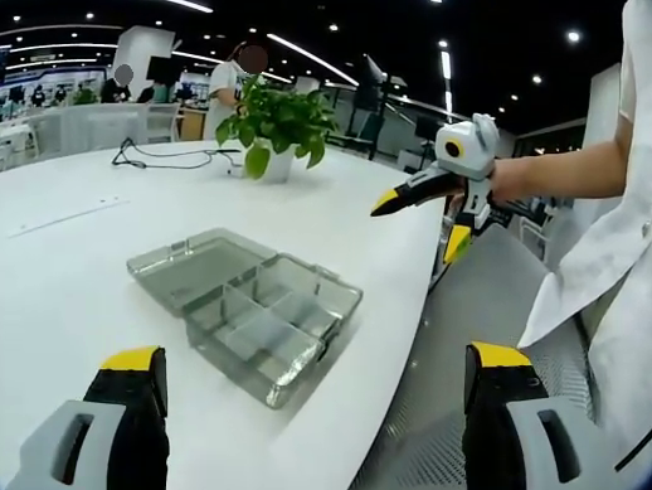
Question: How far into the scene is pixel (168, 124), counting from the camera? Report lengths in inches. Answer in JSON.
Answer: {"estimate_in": 96.0}

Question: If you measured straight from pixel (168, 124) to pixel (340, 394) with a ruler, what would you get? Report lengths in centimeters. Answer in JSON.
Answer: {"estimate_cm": 325.6}

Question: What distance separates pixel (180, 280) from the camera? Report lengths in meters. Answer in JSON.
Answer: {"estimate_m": 0.261}

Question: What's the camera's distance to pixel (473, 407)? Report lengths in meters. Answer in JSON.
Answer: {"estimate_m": 0.072}

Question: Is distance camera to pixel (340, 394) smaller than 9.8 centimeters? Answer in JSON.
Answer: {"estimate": false}

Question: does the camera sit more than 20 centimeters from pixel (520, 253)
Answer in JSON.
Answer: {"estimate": true}

